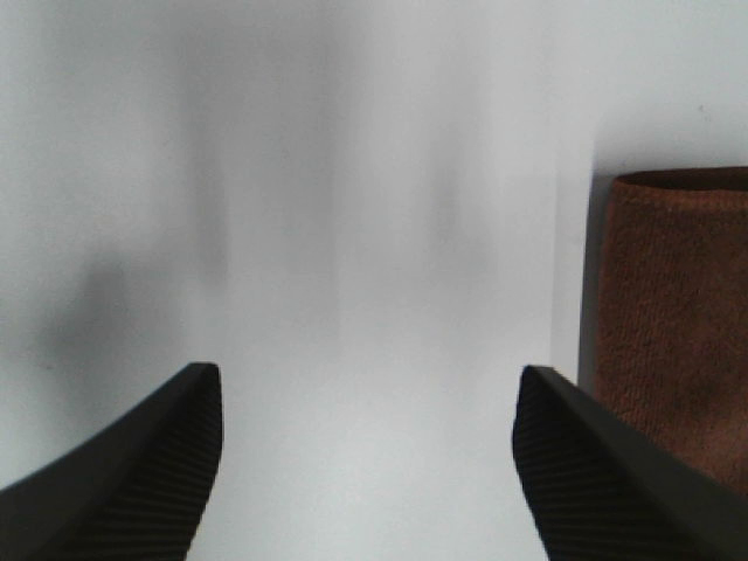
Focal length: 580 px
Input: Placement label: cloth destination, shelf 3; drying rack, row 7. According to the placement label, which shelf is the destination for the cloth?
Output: The destination for the cloth is shelf 3.
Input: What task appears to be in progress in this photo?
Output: The gripper appears to be positioned to handle a brown cloth on a pale surface.
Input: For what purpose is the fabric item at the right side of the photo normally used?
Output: Drying or wiping things
Input: Estimate how far the folded brown terry towel at pixel (671, 316) sits to the left or right of the gripper tips. Measure in mm.
Output: Best guess: 104 mm to the right.
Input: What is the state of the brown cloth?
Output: The brown cloth appears to be folded.
